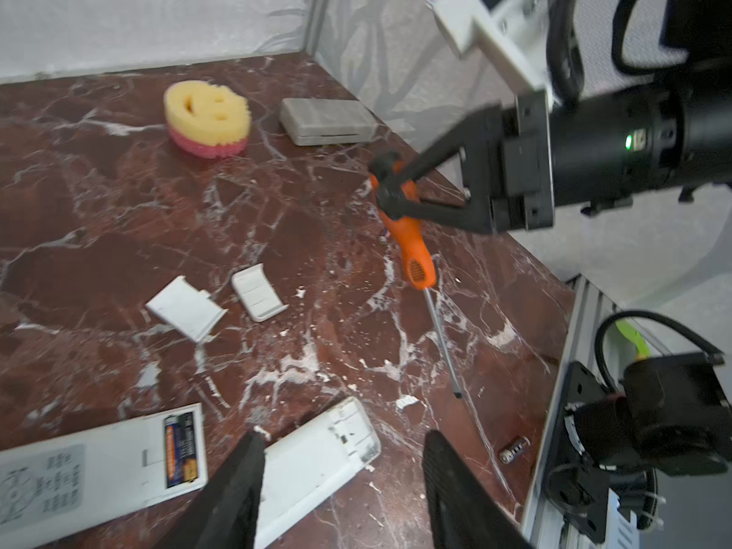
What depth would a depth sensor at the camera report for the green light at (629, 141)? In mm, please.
roughly 164 millimeters
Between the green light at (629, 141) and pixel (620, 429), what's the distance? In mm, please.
roughly 311 millimeters
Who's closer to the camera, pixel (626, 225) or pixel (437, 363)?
pixel (437, 363)
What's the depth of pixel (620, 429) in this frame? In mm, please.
roughly 344 millimeters
